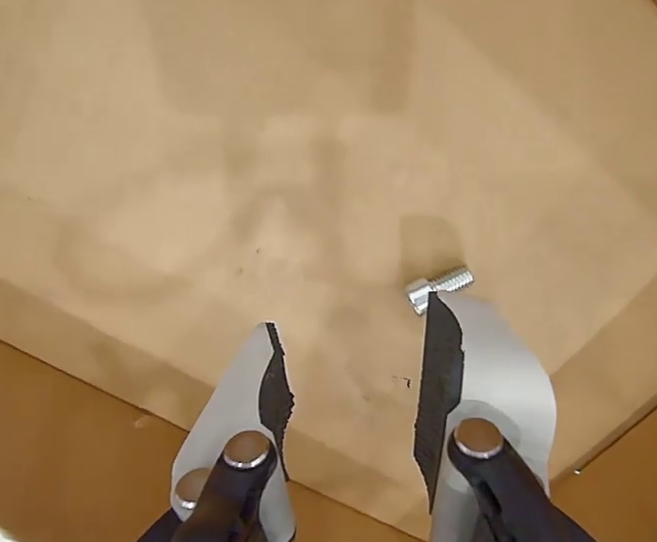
Prompt: From the camera, how far is the point at (40,242)?
Response: 16.3 cm

Prompt: Is the point at (489,177) or is the point at (136,327) the farther one from the camera?
Response: The point at (136,327)

Prompt: How far does the camera sit from the point at (628,145)?
Response: 13.2 cm

Prompt: What depth does the camera see the point at (355,432) at?
Response: 18.0 cm

Prompt: I need the actual distance from the point at (40,242) to the point at (136,327), not the on-screen one.
Response: 3.8 cm

Prompt: From the camera, how far is the point at (622,145)?
Response: 13.2 cm

